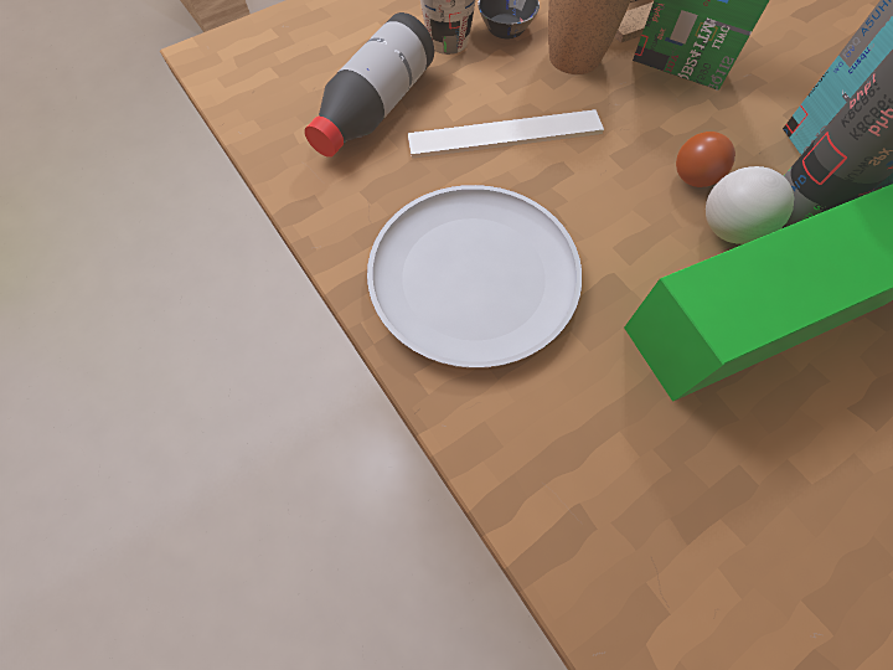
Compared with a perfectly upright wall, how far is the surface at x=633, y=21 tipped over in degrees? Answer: 90 degrees
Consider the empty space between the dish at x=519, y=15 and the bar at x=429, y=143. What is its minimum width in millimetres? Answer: 111 mm
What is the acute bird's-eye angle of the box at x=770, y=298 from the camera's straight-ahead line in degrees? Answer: 68 degrees
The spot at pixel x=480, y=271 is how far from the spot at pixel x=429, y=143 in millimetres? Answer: 139 mm
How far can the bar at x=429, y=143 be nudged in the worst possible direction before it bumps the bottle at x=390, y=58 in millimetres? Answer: 24 mm
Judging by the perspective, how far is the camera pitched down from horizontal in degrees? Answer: 65 degrees
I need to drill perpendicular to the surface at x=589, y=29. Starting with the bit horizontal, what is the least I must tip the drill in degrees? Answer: 7 degrees
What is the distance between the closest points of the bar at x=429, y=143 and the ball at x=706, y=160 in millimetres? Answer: 69 mm
